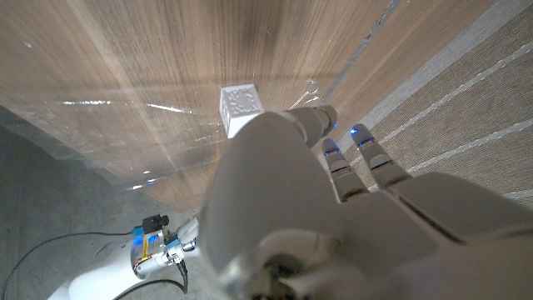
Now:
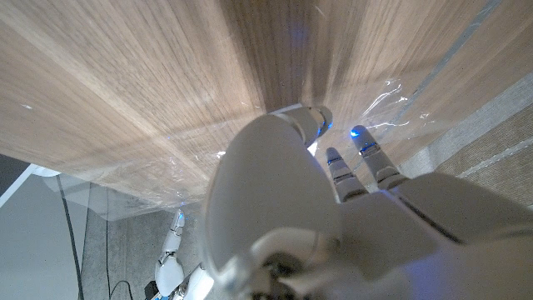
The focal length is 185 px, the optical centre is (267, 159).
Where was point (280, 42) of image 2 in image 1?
[242, 34]
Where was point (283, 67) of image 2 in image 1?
[242, 52]
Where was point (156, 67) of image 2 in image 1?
[149, 25]
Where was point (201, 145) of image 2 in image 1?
[163, 100]
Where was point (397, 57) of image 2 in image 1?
[314, 66]
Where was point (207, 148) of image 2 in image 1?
[167, 104]
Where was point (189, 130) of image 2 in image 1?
[158, 85]
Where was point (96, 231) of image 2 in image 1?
out of view
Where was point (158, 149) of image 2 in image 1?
[123, 98]
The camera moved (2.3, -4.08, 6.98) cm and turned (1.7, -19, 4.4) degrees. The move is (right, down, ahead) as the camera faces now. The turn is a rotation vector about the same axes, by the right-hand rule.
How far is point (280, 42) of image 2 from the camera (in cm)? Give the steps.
Same point in image 1: (242, 34)
Lens distortion: small, but non-square pixels can throw off triangulation
Estimated depth ≈ 14.1 cm
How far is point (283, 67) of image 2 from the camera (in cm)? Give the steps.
Same point in image 1: (242, 52)
Lens distortion: small, but non-square pixels can throw off triangulation
Estimated depth ≈ 16.1 cm
